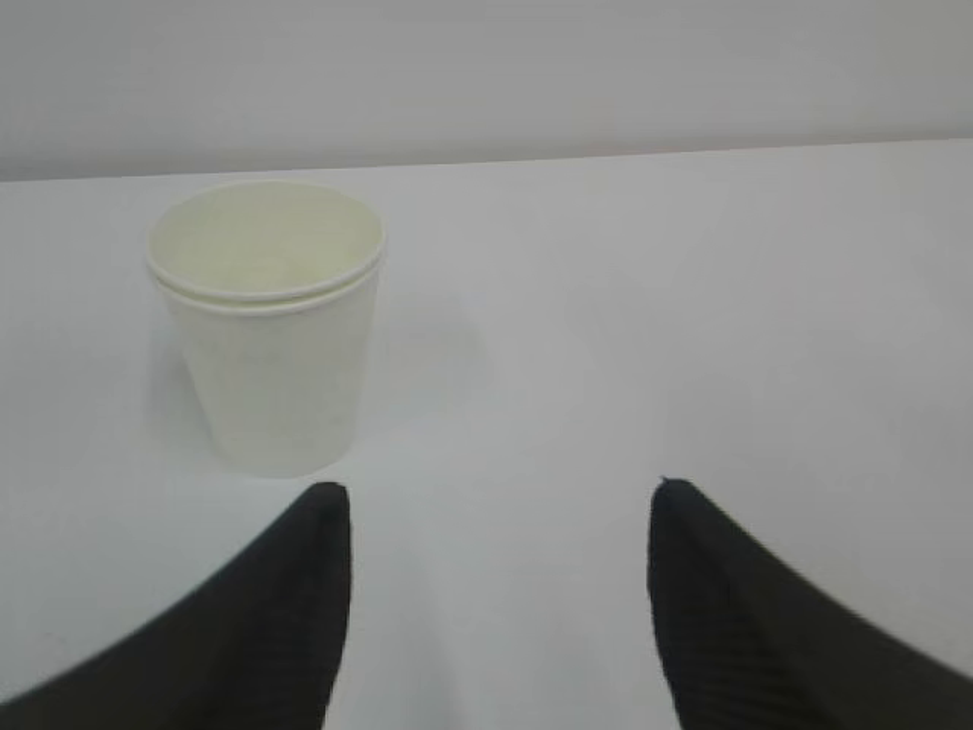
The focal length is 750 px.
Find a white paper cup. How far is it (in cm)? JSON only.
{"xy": [265, 266], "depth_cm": 25.9}
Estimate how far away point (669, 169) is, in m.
0.49
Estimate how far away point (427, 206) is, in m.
0.43
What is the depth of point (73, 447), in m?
0.27
